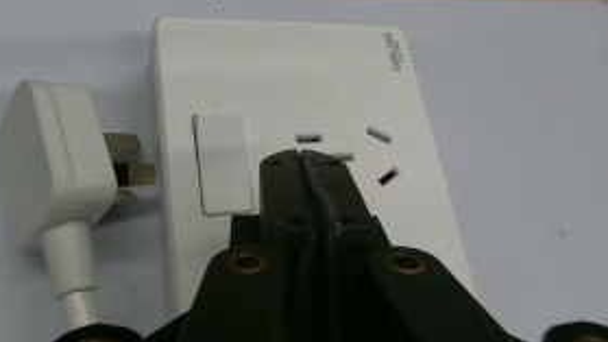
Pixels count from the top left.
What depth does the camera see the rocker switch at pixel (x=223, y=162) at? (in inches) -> The rocker switch at pixel (x=223, y=162) appears at a camera distance of 5.2 in.
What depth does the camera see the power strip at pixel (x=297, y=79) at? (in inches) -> The power strip at pixel (x=297, y=79) appears at a camera distance of 5.8 in.
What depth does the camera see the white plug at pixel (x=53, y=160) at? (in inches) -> The white plug at pixel (x=53, y=160) appears at a camera distance of 4.2 in.
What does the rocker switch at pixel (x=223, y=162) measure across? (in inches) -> The span of the rocker switch at pixel (x=223, y=162) from edge to edge is 0.6 in.
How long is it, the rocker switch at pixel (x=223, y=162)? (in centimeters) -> End to end, the rocker switch at pixel (x=223, y=162) spans about 2.9 cm.
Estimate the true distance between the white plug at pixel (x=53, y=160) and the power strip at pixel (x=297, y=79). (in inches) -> Going straight from the white plug at pixel (x=53, y=160) to the power strip at pixel (x=297, y=79) covers 3.0 in.
